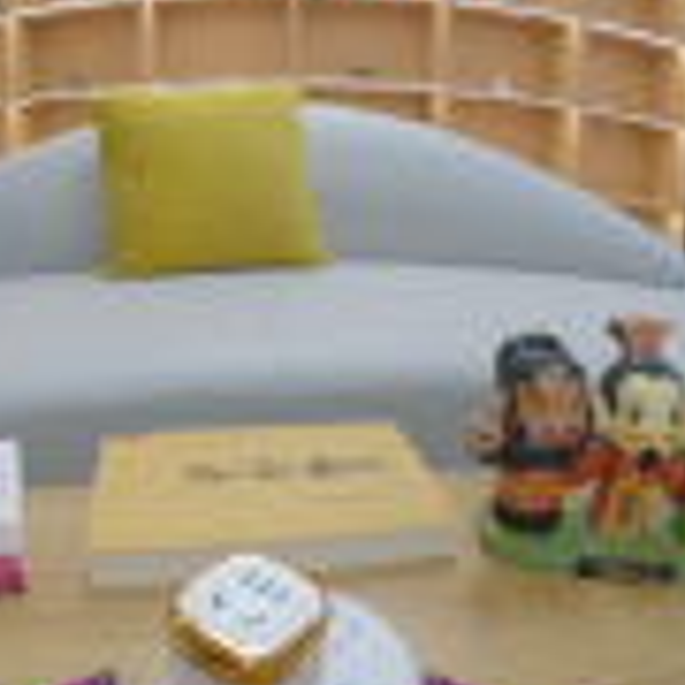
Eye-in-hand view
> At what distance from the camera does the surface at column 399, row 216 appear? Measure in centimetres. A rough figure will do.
128 cm
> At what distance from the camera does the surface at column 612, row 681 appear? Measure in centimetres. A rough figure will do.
27 cm
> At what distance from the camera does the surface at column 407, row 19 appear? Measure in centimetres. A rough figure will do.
249 cm
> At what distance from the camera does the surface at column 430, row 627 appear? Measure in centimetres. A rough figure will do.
31 cm
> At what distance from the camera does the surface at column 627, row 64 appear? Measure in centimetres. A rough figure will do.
266 cm
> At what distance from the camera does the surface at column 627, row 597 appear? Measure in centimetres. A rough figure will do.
33 cm
